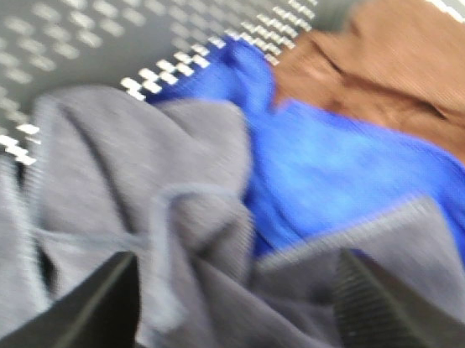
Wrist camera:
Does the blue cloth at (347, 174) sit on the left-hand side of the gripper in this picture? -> no
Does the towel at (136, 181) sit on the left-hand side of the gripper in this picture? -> yes
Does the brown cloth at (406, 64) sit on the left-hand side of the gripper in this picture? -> no
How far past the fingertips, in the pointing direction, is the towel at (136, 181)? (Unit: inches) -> 2.5 inches
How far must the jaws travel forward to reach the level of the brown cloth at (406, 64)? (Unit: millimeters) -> 119 millimeters
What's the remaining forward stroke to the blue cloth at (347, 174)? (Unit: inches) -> 3.8 inches
